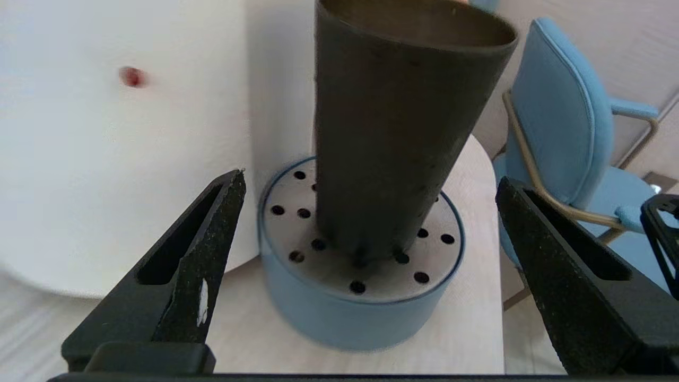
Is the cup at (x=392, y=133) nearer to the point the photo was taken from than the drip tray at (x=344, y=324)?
Yes.
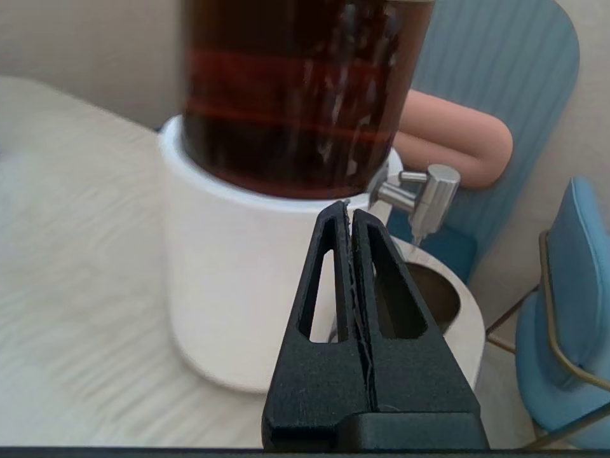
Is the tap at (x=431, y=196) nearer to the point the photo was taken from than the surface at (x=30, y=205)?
Yes.
